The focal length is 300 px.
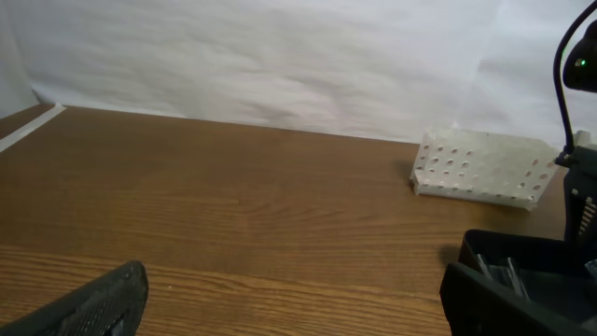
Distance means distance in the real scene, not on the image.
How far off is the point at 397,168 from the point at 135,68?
54.1cm

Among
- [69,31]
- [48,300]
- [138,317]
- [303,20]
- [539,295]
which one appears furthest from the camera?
[69,31]

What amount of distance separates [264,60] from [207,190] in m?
0.283

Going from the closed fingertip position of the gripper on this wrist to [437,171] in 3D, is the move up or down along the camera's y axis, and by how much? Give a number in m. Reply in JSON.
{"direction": "up", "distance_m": 0.032}

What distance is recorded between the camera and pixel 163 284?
0.966 ft

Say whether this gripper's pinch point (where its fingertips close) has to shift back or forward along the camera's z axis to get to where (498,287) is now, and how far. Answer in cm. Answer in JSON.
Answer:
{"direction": "back", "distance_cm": 1.9}

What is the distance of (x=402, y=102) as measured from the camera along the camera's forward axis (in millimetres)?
596

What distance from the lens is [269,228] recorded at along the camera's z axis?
0.375 metres

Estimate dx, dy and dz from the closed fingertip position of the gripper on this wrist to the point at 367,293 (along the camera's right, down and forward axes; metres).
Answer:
(0.076, 0.090, 0.207)

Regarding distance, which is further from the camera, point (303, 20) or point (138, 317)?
point (303, 20)

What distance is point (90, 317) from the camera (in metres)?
0.074

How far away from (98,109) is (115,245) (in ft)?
1.459

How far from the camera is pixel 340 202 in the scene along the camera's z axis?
43.5 cm

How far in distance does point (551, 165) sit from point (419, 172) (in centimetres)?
18.1

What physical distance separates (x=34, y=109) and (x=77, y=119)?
115mm

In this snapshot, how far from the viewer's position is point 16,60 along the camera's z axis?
598 mm

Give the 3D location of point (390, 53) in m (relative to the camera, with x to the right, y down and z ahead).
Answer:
(0.181, -0.211, 0.553)

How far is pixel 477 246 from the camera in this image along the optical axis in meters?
0.338

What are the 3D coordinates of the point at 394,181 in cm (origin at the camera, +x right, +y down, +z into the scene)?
(16.8, 2.1, 49.6)

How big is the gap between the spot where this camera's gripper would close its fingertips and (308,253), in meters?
0.255

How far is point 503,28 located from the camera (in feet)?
1.710

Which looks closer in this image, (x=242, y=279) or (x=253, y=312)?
(x=253, y=312)

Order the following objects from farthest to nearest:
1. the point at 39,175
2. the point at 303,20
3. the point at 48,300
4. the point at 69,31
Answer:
the point at 69,31 > the point at 303,20 > the point at 39,175 > the point at 48,300

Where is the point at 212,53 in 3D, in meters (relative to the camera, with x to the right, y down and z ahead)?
(-0.151, -0.218, 0.571)

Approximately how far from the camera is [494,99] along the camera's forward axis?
58.0cm

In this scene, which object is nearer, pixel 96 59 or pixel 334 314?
pixel 334 314

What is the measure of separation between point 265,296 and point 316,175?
23.8 centimetres
